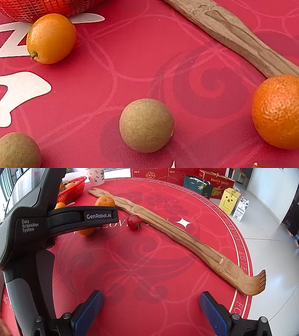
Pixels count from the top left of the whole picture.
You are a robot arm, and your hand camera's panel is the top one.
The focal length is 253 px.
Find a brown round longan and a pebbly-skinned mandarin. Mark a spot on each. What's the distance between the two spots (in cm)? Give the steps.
Brown round longan: pixel (147, 125), depth ≈ 10.9 cm
Pebbly-skinned mandarin: pixel (285, 111), depth ≈ 10.1 cm
Gap in the image plane ≈ 6.0 cm
Depth gap = 10.9 - 10.1 = 0.8 cm
Distance = √(gap in the image plane² + depth gap²) = √(6.0² + 0.8²) = 6.1 cm
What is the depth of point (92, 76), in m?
0.154
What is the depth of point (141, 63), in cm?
16.0
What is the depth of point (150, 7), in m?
0.200
